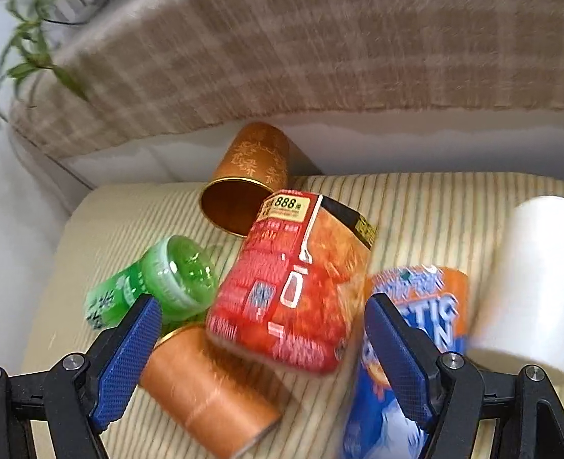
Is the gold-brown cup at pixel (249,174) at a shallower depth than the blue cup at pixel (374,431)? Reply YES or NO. NO.
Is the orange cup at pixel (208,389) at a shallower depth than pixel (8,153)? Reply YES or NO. YES.
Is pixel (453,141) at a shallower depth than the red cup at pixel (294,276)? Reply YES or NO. NO.
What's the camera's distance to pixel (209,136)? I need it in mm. About 291 mm.
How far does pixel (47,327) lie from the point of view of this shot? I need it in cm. Somewhere near 33.4 cm.
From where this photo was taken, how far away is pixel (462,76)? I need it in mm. Depth: 159 mm.
